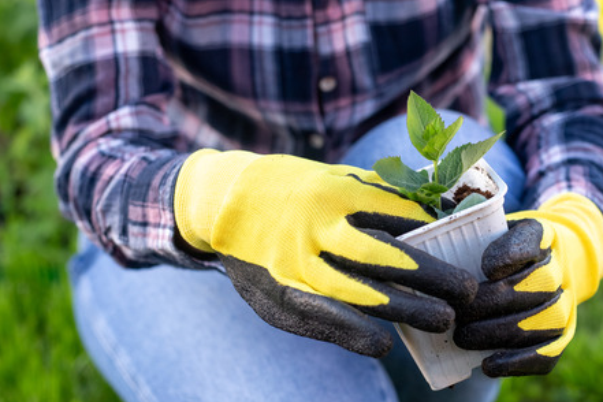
Before I do anything, I need to know how wide the gardening glove at (316, 245) is. 0.112 m
Estimate the camera's range to the blue jeans at (270, 383). 0.911 m
How far is the gardening glove at (316, 245) from me, looking through this camera? 0.791 m
Whats the length of the white plastic pot at (460, 253) 0.152 m
Please tell me the depth of the white plastic pot at (460, 253) as seen from the camera. 0.817 m
